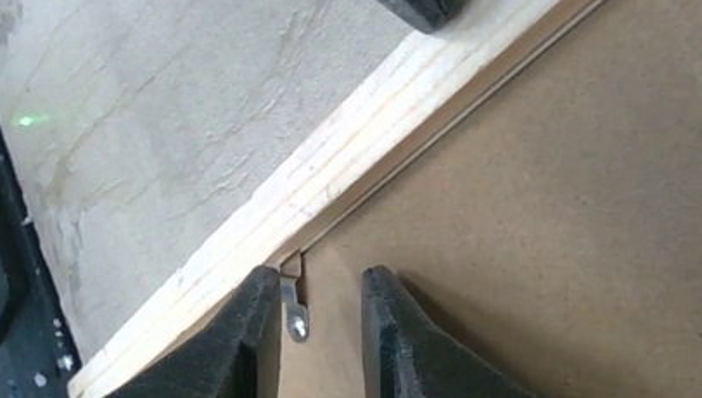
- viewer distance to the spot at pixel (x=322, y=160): 15.0 cm
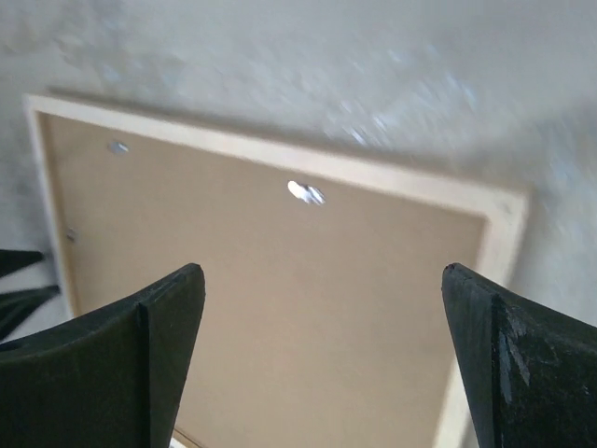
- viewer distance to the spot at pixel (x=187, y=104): 30.5 cm
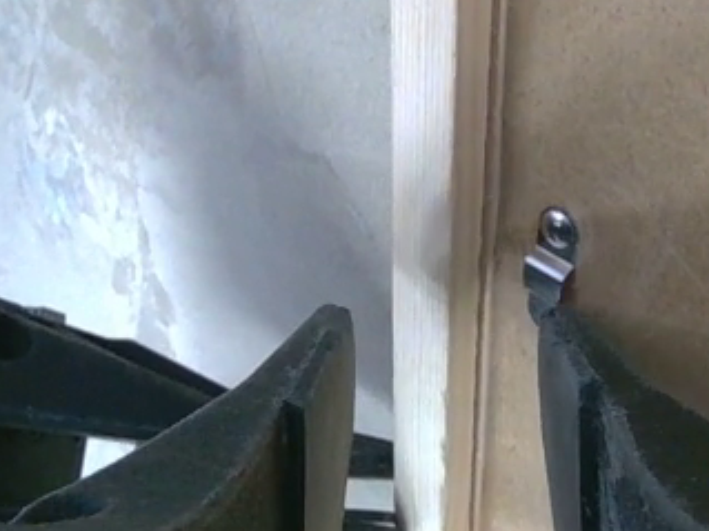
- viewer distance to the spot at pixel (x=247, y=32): 21.3 cm
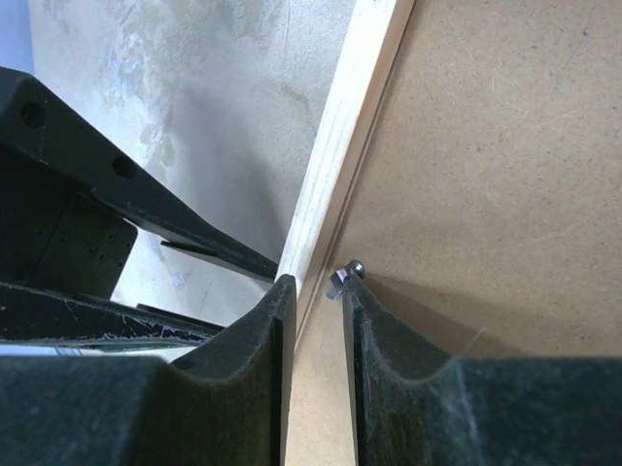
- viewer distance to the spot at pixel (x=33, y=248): 15.4 cm
